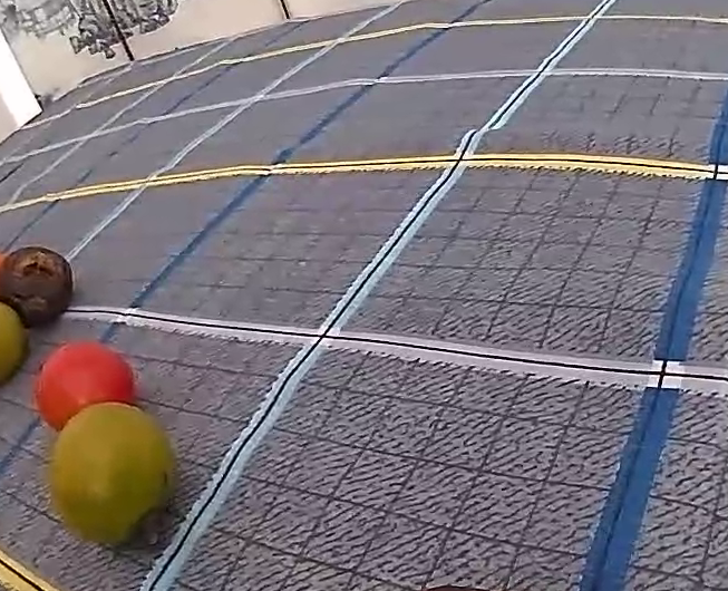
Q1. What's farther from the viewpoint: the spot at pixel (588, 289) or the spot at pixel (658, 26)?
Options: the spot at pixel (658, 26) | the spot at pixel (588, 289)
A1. the spot at pixel (658, 26)

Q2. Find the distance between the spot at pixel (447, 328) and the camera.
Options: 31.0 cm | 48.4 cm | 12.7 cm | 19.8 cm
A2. 19.8 cm

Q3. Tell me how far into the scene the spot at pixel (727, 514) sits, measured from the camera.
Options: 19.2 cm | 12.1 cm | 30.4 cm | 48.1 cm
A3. 12.1 cm

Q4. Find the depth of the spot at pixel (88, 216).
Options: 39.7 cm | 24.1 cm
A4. 39.7 cm

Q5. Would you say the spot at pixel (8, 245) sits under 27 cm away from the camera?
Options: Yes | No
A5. No

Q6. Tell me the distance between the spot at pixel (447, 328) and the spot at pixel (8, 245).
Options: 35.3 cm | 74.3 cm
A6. 35.3 cm

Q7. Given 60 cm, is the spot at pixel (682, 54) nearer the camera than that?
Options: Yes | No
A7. Yes

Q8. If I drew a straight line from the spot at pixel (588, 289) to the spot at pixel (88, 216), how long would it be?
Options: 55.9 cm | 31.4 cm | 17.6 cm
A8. 31.4 cm

